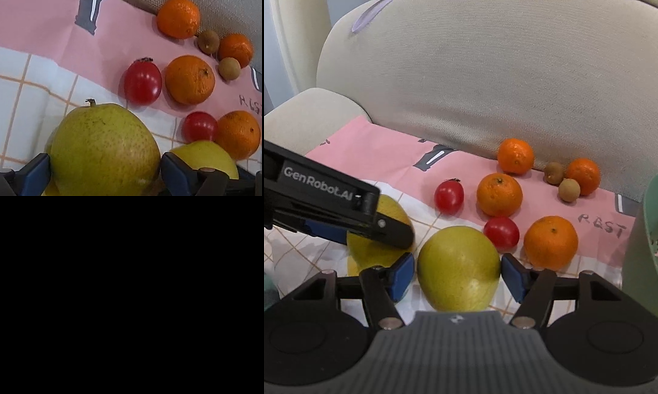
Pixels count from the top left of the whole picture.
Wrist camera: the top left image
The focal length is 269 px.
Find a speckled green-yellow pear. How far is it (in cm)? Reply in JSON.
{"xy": [106, 160], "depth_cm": 11.5}
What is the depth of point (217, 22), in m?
0.281
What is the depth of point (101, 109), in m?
0.130
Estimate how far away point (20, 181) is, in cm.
9.8
